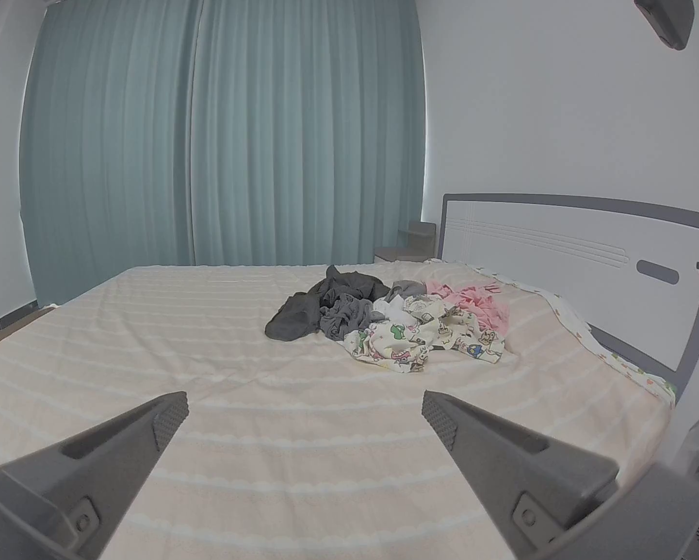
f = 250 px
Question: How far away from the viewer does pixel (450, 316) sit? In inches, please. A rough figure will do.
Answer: 29 inches

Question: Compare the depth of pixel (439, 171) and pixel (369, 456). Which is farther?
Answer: Pixel (439, 171)

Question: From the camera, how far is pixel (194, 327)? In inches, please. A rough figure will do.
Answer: 25 inches

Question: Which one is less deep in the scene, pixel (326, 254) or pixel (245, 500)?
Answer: Pixel (245, 500)

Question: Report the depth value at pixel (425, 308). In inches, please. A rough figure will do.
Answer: 27 inches

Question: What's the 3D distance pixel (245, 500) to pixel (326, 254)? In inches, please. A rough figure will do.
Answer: 63 inches

